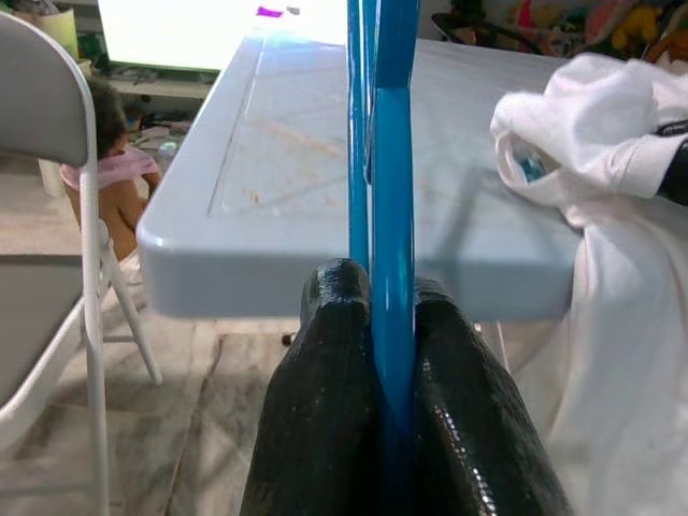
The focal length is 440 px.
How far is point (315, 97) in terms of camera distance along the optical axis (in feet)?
1.34

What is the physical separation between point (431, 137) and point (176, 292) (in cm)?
22.5

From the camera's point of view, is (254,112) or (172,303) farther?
(254,112)

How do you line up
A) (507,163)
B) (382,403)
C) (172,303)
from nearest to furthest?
(382,403) → (172,303) → (507,163)

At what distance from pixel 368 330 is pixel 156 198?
0.661ft

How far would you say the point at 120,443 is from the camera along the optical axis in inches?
34.38

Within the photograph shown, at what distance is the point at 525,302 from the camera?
0.23 meters

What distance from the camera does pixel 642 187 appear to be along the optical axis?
21.3 cm

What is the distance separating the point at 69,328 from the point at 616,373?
64.3 centimetres

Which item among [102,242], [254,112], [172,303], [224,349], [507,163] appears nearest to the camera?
[172,303]

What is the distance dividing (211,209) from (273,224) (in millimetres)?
35

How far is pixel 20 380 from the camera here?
1.664 ft

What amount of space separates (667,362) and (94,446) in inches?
29.24

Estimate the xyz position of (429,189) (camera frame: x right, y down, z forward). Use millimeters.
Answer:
(50, -42, 268)

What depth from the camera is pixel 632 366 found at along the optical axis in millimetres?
233

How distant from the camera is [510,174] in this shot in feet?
0.91

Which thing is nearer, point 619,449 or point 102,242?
point 619,449

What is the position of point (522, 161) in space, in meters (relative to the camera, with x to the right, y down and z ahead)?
(0.112, -0.062, 0.280)

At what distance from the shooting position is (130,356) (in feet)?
3.38

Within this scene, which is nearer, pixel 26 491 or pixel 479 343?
pixel 479 343

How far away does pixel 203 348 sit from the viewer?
107.2 centimetres

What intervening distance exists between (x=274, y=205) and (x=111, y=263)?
609 mm

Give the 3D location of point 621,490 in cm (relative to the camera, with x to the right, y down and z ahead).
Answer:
(16.1, 13.6, 25.6)
